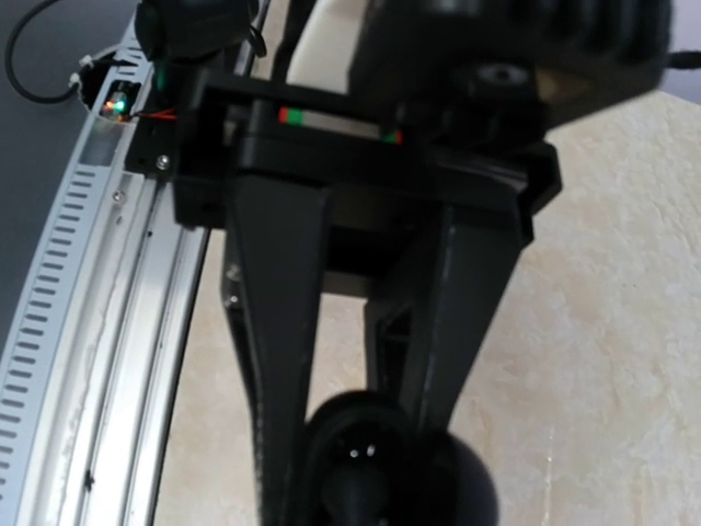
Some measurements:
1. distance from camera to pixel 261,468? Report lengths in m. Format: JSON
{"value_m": 0.112}
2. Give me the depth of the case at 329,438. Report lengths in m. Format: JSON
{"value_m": 0.107}
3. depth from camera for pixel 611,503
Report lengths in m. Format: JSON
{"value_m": 0.407}
